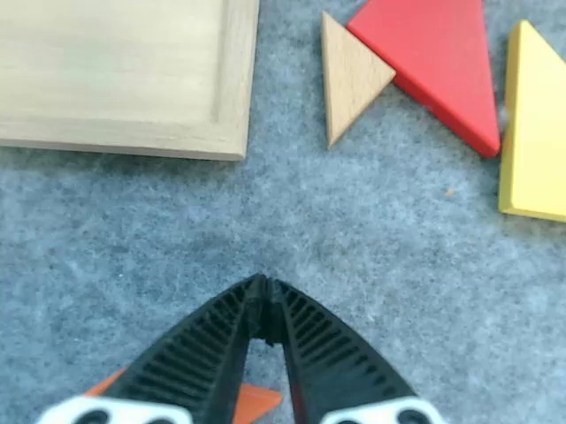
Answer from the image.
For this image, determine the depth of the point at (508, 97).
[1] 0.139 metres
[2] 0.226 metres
[1]

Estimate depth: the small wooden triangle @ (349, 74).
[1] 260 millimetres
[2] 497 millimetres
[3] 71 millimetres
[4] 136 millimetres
[4]

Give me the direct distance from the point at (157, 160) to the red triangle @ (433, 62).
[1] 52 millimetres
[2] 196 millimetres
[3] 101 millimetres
[3]

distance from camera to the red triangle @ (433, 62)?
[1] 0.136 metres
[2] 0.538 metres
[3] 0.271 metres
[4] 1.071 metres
[1]

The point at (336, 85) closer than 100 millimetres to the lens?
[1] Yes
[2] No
[2]

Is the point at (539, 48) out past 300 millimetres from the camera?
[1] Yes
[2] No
[2]

